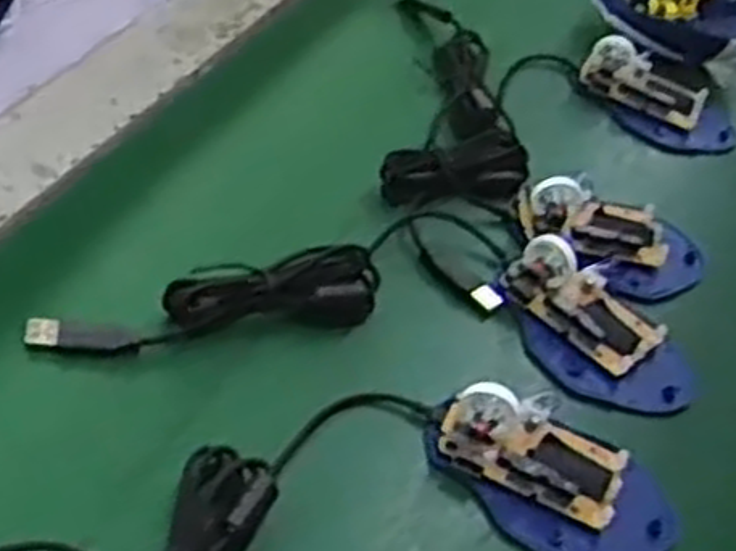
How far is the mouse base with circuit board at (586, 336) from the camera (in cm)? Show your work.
Edges: (510, 265), (677, 413)
Real span ≈ 10.6 cm
Apparent span = √((677 − 510)² + (413 − 265)²) = 223 px
Focal length ≈ 1220 px
Depth = focal length × real span / apparent span = 1220 × 10.6 / 223 = 58.0 cm
